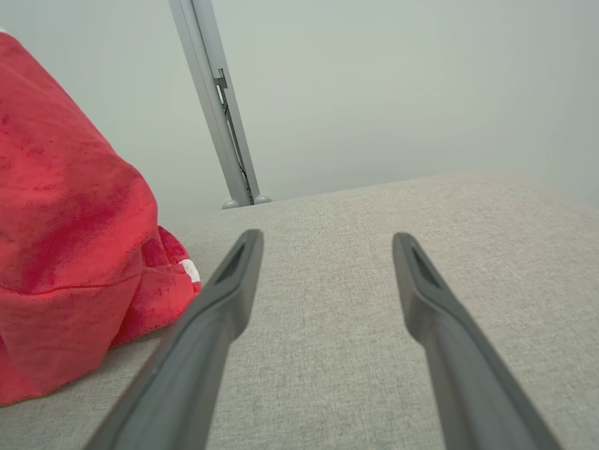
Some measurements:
Prompt: Depth to the spot at (93,411), please. I need it in mm. Roughly is fine. Answer in JSON.
Response: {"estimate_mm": 203}

Prompt: Judging from the image, how far is the spot at (214,177) from the spot at (524,79), in mm? Roughly is fine. Answer in JSON.
Response: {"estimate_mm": 644}

Prompt: Does the gap between the lens and the spot at (542,83) exceed 1100 millimetres? Answer in JSON.
Response: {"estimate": false}

Prompt: Would you say the spot at (542,122) sits under 500 millimetres away from the camera? Answer in JSON.
Response: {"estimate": false}

Prompt: the depth at the spot at (311,287), in mm? Roughly is fine. Answer in JSON.
Response: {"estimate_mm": 259}

Prompt: What distance separates the spot at (93,411) from the spot at (542,83), in mm? Roughly is fine. Answer in JSON.
Response: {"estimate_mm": 804}

Prompt: What's the camera depth reading for the spot at (214,177), in mm? Roughly is fine. Answer in JSON.
Response: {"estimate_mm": 704}

Prompt: The spot at (542,122) to the spot at (311,287), how far, in mm? Roughly is fine. Answer in JSON.
Response: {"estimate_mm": 663}

